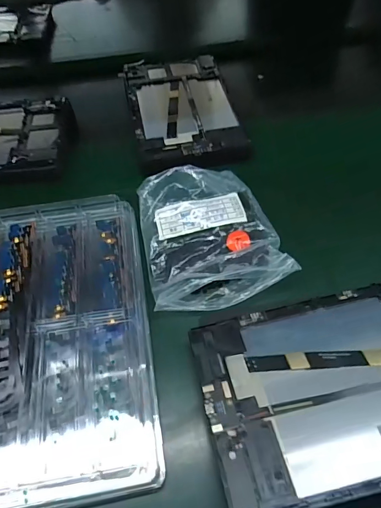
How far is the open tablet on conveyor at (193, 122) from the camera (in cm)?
53.9
